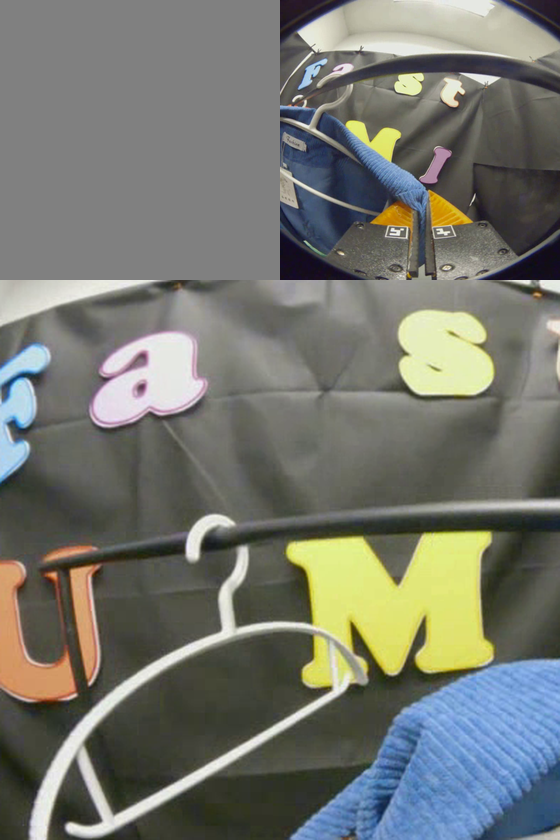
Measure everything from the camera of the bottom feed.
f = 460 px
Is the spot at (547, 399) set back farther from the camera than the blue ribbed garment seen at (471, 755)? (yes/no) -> yes
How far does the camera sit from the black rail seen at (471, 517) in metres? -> Approximately 0.198 m.
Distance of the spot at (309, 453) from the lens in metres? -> Approximately 0.713 m.
